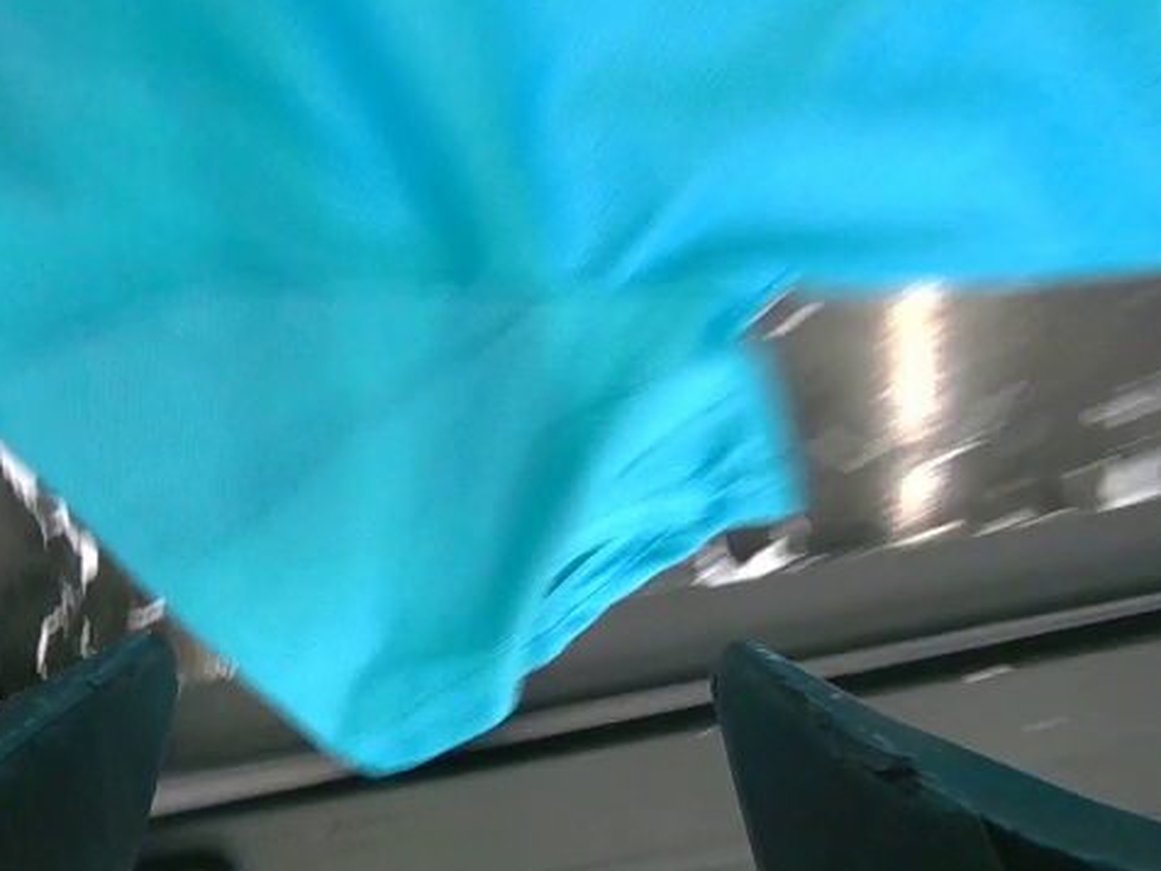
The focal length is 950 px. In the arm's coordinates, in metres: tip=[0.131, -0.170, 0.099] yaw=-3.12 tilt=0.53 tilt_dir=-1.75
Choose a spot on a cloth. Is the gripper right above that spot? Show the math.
Cloth: pixel (352, 269)
Spot straight below the gripper: (409, 508)
Error right in the picture ≈ -0.013 m
Error up in the picture ≈ 0.055 m
Picture right, in the arm's axes = (cos(yaw), sin(yaw)) = (cos(-3.12), sin(-3.12)) = (-1.000, -0.022)
Picture up, in the arm's axes = (-sin(yaw), cos(yaw)) = (0.022, -1.000)
Move = error right × picture right + error up × picture up = -0.013 × (-1.000, -0.022) + 0.055 × (0.022, -1.000) = (0.014, -0.055) m
Goal = tip + move = (0.131, -0.170) + (0.014, -0.055) = (0.145, -0.225) m
Distance to move = √(0.014² + (-0.055)²) = 0.057 m
Lined up (within 0.02 m)? 0.057 ≥ 0.02, so no
